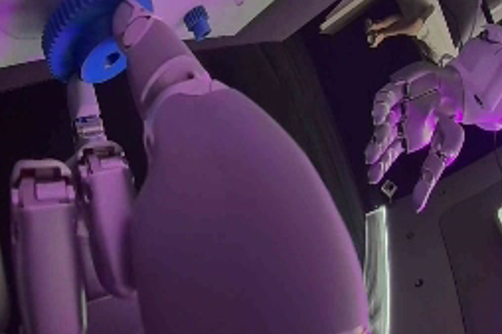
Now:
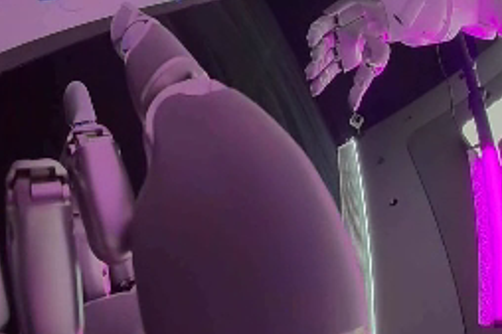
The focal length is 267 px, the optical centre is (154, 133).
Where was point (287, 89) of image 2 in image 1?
[320, 145]
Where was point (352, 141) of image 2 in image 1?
[382, 209]
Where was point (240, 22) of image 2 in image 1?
[277, 70]
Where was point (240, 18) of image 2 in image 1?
[278, 65]
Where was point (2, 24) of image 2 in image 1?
out of view
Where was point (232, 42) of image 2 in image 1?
[267, 90]
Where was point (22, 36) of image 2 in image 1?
out of view
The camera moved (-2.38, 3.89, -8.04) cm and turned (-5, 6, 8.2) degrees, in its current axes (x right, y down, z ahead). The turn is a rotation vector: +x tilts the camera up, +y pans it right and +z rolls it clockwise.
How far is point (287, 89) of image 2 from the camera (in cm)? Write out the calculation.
Match in image 1: (320, 145)
Lens distortion: too large to triangulate
Depth ≈ 171.4 cm
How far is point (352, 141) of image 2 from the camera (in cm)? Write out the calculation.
Match in image 1: (382, 209)
Lens distortion: too large to triangulate
Depth ≈ 225.5 cm
